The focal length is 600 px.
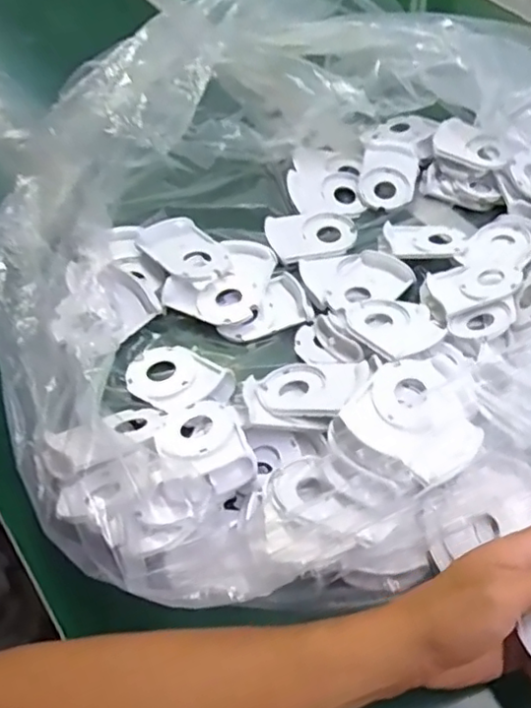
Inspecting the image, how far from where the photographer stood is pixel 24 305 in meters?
0.50

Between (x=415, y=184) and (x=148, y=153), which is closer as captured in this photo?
(x=148, y=153)

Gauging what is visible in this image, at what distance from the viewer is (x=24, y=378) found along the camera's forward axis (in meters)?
0.47

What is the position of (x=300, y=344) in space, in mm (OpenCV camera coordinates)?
(36, -5, 522)

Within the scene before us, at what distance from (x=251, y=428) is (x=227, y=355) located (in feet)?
0.32

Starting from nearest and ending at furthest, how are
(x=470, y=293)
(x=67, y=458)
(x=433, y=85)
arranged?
1. (x=67, y=458)
2. (x=470, y=293)
3. (x=433, y=85)

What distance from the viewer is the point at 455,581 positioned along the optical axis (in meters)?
0.30

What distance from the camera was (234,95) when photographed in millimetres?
671

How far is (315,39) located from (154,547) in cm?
56.6

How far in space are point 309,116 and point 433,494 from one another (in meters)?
0.42

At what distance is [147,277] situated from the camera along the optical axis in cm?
58.8

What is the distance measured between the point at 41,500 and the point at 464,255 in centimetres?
40.1

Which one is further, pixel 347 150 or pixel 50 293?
pixel 347 150

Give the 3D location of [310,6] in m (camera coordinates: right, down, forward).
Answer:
(0.059, -0.361, 0.679)

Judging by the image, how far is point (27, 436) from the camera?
1.450 ft

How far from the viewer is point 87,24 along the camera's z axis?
38.71 inches

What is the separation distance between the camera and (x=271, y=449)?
0.45 metres

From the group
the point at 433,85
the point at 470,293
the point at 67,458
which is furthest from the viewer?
the point at 433,85

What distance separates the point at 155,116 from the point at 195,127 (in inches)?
3.29

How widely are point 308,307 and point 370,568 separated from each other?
25.0 centimetres

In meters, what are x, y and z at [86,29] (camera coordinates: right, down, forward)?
(-0.234, -0.453, 0.987)

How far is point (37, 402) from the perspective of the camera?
1.533ft

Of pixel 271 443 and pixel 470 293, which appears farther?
pixel 470 293
